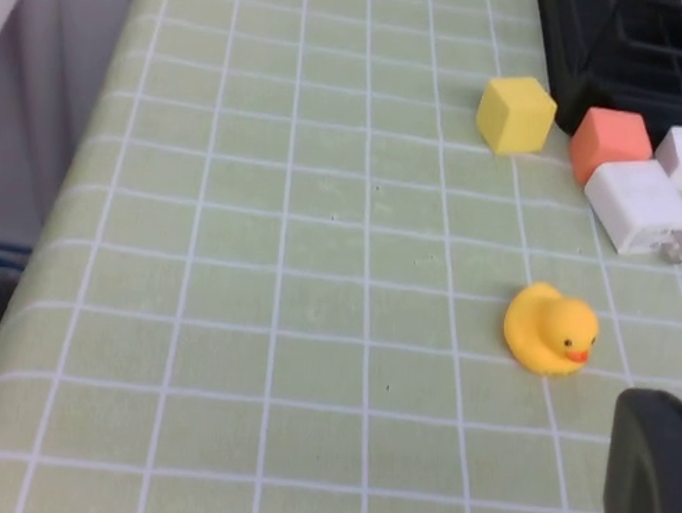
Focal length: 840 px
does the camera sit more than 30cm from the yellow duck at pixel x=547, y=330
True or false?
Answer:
true
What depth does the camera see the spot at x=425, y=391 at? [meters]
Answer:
~0.419m
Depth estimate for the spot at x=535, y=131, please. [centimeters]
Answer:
~53.8cm
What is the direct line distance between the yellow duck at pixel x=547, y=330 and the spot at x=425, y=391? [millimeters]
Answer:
~69mm
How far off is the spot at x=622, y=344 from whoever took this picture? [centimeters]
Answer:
~46.3cm
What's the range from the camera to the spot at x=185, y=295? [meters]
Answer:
~0.428m
